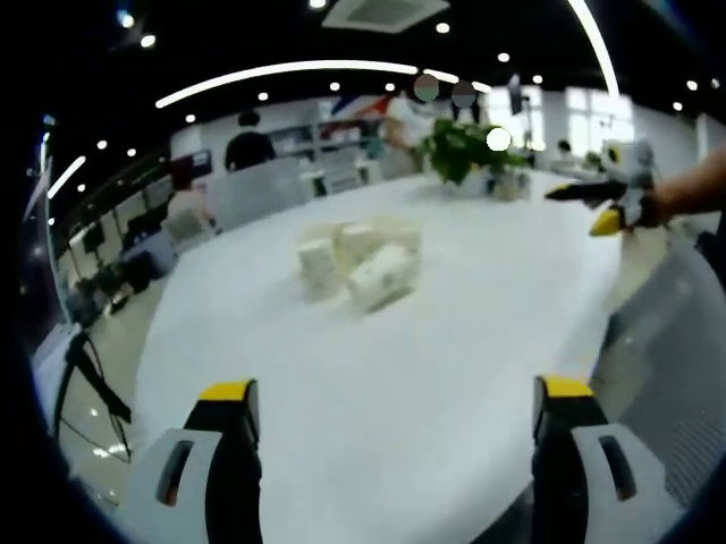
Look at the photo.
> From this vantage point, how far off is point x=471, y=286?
Maybe 35.2 cm.
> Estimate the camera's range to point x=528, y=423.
I'd estimate 15.9 cm.
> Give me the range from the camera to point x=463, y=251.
Looks like 45.6 cm.
